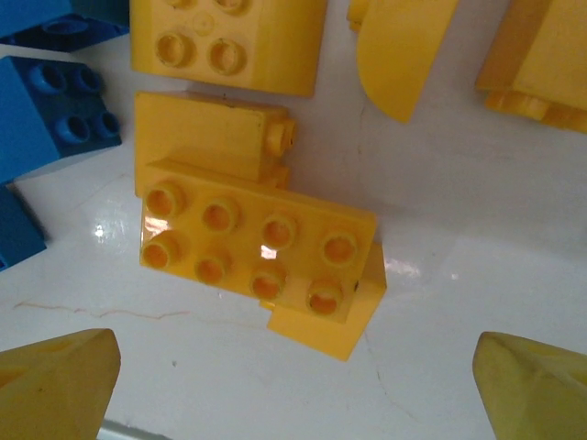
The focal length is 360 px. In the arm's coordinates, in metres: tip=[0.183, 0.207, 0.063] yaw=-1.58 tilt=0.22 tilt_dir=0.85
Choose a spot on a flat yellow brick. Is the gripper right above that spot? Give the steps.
Flat yellow brick: at (257, 252)
Spot straight below the gripper: (307, 307)
Offset right in the image ~ -0.013 m
Offset up in the image ~ 0.022 m
Image right, in the arm's axes = (cos(yaw), sin(yaw)) = (cos(-1.58), sin(-1.58)) = (-0.009, -1.000)
Image up, in the arm's axes = (-sin(yaw), cos(yaw)) = (1.000, -0.009)
Move = offset right * image right + offset up * image up = -0.013 * (-0.009, -1.000) + 0.022 * (1.000, -0.009) = (0.022, 0.013) m
Goal = tip + move = (0.183, 0.207) + (0.022, 0.013) = (0.205, 0.220) m
Distance to move = sqrt(0.022**2 + 0.013**2) = 0.026 m
Lined up (within 0.02 m)? 0.026 >= 0.02, so no
